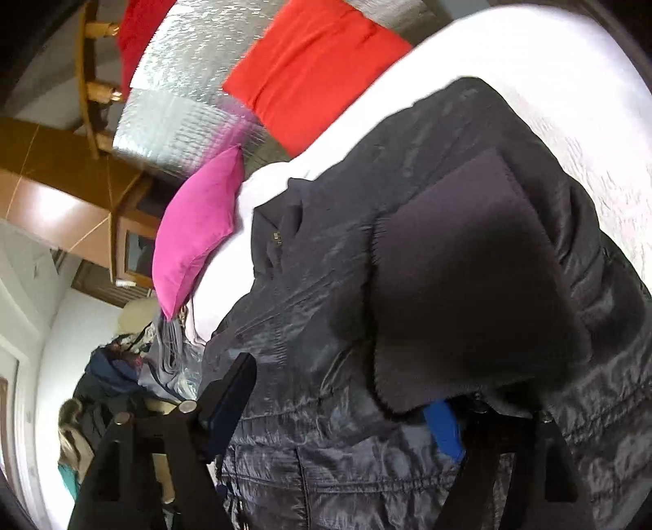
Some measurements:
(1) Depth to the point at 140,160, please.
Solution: 63 cm
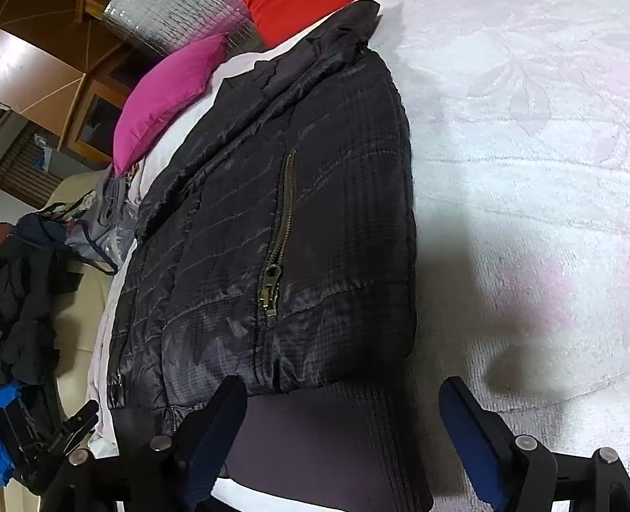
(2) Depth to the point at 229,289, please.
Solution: 21 cm
